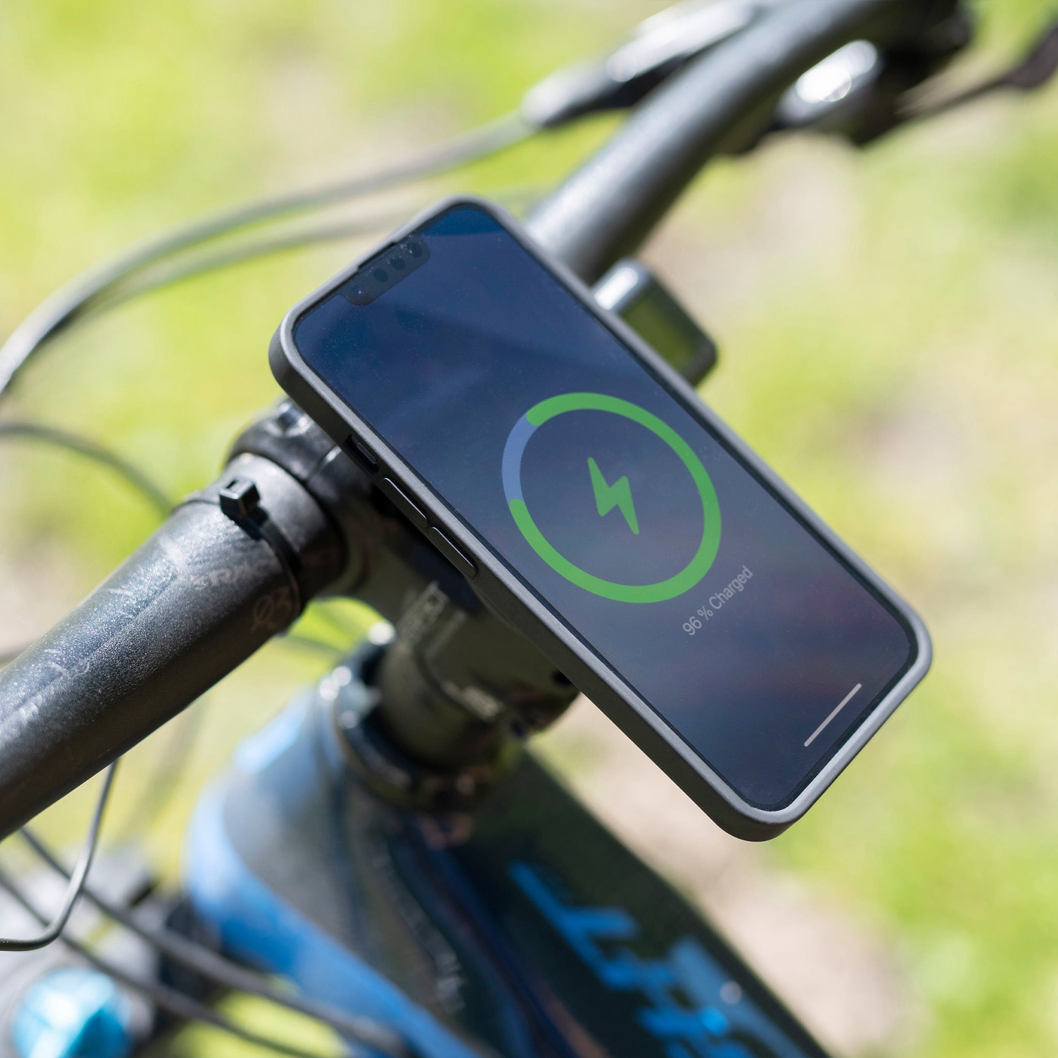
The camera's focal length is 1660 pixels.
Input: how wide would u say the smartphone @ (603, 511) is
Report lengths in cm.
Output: 5.9 cm
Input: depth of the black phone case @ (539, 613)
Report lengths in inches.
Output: 12.8 in
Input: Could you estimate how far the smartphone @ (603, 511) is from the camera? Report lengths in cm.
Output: 34.2 cm
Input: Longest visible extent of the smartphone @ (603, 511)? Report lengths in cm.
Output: 14.3 cm
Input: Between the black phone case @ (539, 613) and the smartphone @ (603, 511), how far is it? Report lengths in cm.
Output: 3.0 cm
